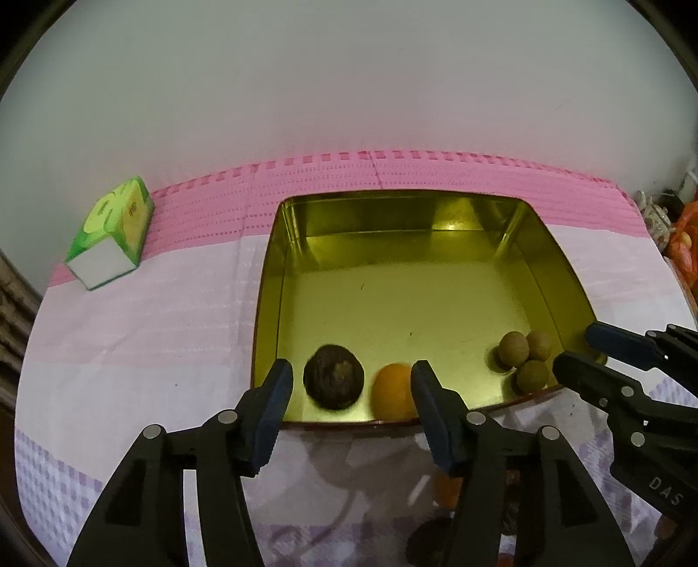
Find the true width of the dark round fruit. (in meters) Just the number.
0.038
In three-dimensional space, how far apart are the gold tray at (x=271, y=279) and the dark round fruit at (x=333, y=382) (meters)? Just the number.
0.082
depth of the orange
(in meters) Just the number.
0.146
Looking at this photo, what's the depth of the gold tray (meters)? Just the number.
0.180
